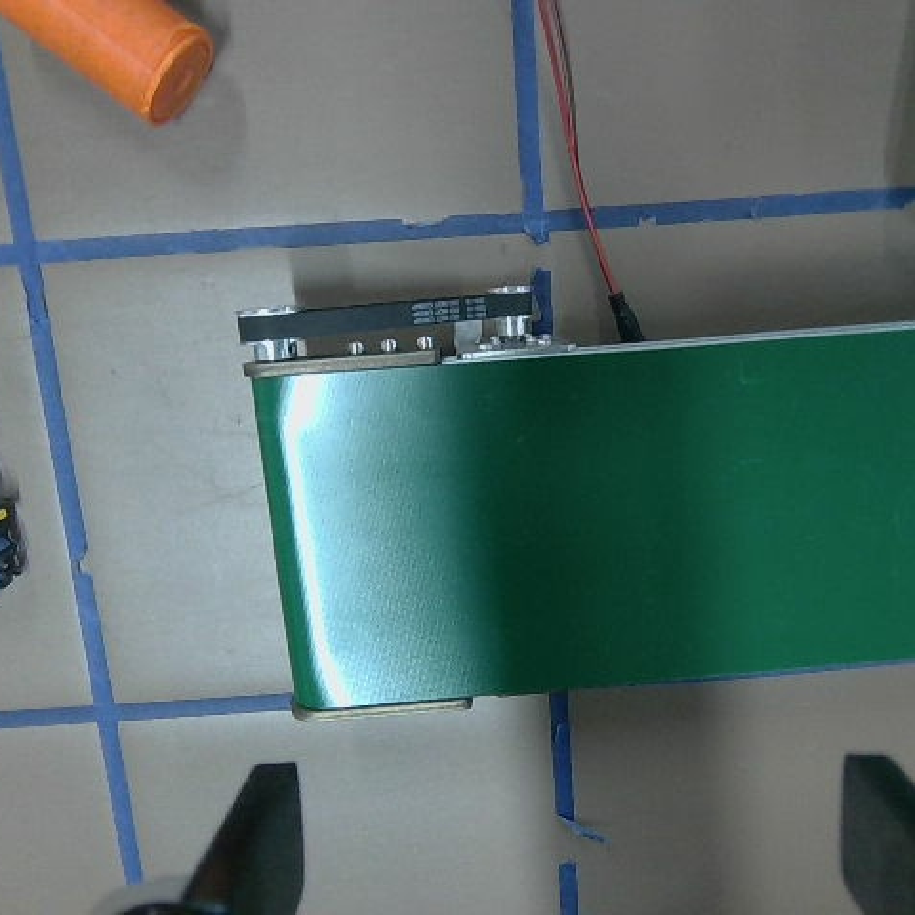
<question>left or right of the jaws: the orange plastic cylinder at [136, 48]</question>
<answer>left</answer>
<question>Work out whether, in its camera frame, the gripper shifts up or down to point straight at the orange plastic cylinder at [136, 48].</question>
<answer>up</answer>
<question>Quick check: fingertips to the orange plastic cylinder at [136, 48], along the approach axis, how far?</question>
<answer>217 mm</answer>
